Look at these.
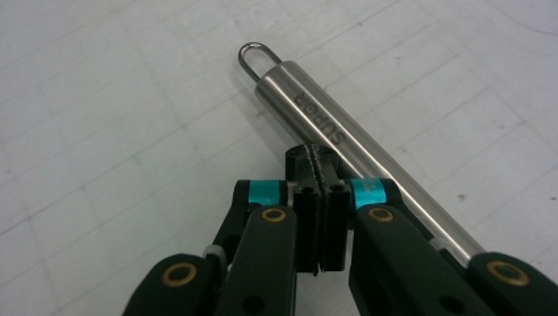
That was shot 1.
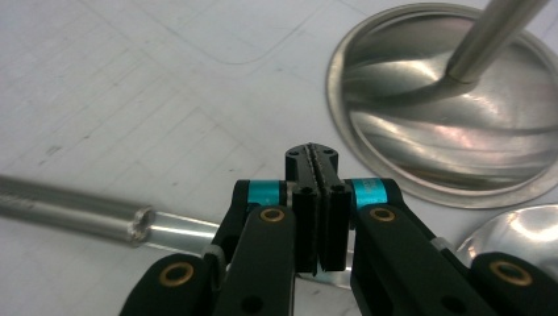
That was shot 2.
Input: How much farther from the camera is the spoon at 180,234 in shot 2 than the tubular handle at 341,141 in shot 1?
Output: 56 millimeters
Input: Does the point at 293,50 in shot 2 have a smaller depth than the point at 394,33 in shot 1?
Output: no
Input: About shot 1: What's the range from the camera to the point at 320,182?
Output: approx. 79 millimeters
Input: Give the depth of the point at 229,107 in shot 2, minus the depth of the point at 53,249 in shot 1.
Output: 67 millimeters
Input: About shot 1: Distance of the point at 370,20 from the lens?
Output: approx. 135 millimeters
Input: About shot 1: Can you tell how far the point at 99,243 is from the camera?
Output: approx. 112 millimeters
